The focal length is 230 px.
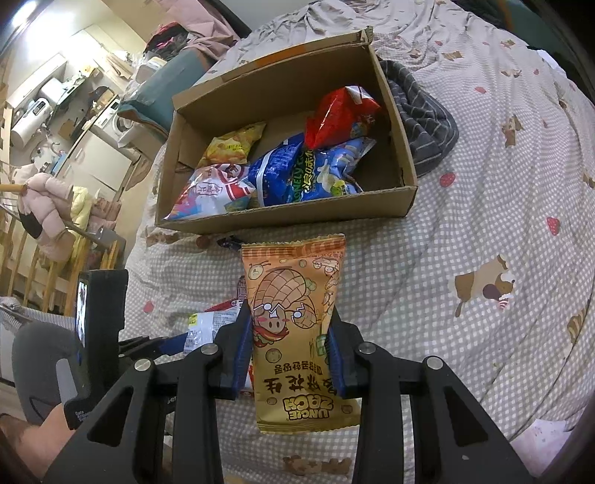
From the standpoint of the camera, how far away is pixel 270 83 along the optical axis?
23.8 centimetres

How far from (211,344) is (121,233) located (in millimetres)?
2170

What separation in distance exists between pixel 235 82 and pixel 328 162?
0.16 meters

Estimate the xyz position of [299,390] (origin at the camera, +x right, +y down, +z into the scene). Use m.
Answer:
(0.005, 0.065, 0.090)

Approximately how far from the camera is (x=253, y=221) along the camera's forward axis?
24.0 centimetres

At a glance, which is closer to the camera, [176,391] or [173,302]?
[176,391]

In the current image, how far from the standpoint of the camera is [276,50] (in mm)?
604

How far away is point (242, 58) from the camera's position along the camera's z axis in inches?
25.65

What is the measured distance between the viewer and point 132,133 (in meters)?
0.73

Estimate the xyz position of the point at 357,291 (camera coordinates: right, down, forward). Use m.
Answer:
(0.066, 0.042, 0.207)

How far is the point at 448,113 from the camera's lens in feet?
0.72

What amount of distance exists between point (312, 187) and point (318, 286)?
15.2cm

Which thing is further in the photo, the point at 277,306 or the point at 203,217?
the point at 203,217

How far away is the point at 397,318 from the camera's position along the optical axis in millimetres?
175

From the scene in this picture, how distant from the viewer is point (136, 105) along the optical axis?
0.42m

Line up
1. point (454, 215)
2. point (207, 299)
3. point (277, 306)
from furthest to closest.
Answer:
point (207, 299)
point (454, 215)
point (277, 306)
